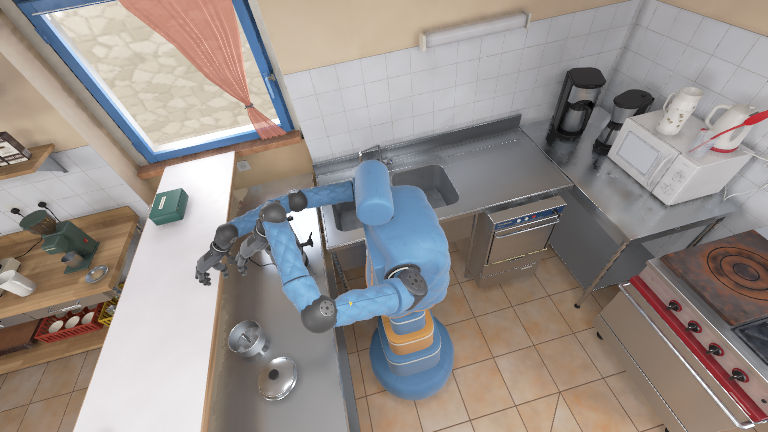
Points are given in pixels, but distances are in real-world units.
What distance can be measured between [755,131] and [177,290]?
9.750ft

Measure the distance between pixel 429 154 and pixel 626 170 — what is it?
125.6cm

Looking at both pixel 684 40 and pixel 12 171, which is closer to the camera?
pixel 12 171

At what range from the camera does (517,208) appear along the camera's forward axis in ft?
6.486

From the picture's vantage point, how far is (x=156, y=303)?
145.5cm

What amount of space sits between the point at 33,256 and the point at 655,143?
3830 millimetres

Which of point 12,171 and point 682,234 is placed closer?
point 12,171

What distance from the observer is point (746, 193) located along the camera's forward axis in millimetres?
1741

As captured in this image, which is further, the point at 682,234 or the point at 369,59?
the point at 682,234

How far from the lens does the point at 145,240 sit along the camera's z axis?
172.5 centimetres

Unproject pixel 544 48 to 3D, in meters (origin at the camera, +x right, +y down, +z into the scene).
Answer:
(1.041, -1.086, 2.074)

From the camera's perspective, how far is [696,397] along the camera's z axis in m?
1.513

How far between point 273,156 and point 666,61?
2633mm

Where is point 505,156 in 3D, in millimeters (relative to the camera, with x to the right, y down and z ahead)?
(861, -421, 2264)

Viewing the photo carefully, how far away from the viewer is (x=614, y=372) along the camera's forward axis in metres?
2.056

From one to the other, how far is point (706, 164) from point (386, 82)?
1747 millimetres

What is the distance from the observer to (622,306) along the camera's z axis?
182.9 cm

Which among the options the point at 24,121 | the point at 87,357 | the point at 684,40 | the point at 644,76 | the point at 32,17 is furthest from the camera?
the point at 87,357

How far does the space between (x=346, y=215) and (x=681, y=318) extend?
196.7 centimetres

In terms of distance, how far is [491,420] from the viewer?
6.425 ft

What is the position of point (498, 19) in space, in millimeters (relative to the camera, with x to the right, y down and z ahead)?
(651, -1118, 1819)

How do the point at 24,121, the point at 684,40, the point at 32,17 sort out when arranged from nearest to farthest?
the point at 32,17 → the point at 24,121 → the point at 684,40

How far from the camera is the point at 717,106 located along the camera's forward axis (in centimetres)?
163.1
